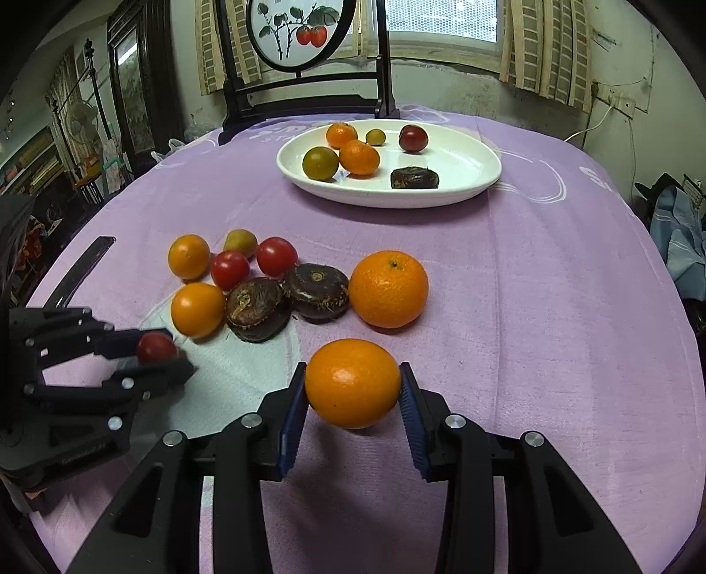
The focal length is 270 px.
Q1. Trimming one side off the image so that the white plate near 467,166 stays in, which side goes, the right or left?
A1. Left.

Q2. Suppose a depth sensor's output is colored so far things are bright and near things are dark. Which of the dark passion fruit near 258,309 or the orange near 351,377 shows up darker?
A2. The orange.

Q3. Suppose the orange near 351,377 and the dark passion fruit near 258,309 were shifted, keeping their distances from the camera, so it looked straight through both. Which would be at the back, the orange near 351,377 or the dark passion fruit near 258,309?
A3. The dark passion fruit.

Q4. If I poke the white plate near 467,166 on its right side, will it slide toward the centre of the photo?
A4. Yes.

